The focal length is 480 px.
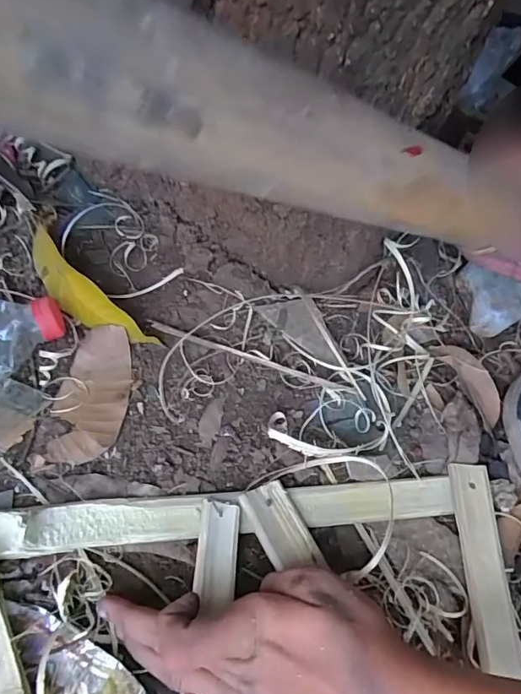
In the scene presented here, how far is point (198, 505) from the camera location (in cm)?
32.0

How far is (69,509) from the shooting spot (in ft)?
0.991

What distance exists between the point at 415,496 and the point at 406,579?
0.057 m

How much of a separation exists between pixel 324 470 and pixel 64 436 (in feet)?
0.607

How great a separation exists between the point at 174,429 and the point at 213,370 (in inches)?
2.18

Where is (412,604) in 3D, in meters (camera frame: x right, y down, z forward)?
(0.098, 0.167, 0.309)

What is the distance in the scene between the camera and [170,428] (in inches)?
13.54

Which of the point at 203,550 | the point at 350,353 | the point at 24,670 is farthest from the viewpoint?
the point at 350,353

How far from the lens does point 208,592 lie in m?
0.286

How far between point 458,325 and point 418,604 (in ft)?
0.781

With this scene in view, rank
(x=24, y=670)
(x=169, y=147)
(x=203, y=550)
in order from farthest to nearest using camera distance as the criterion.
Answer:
(x=203, y=550), (x=24, y=670), (x=169, y=147)

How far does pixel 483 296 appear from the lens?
1.371ft

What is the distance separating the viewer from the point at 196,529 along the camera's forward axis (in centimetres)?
31.2

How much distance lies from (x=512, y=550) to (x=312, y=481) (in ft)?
0.479

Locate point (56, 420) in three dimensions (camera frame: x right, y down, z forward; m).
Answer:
(-0.141, 0.051, 0.334)

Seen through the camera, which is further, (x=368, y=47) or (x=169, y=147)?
(x=368, y=47)

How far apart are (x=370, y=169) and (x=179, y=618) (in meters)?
0.228

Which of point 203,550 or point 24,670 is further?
point 203,550

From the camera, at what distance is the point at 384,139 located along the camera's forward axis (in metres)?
0.180

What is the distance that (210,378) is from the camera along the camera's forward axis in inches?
14.36

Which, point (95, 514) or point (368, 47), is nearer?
point (368, 47)

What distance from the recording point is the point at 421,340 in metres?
0.430

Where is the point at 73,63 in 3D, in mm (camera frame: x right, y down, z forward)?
(-43, -65, 111)
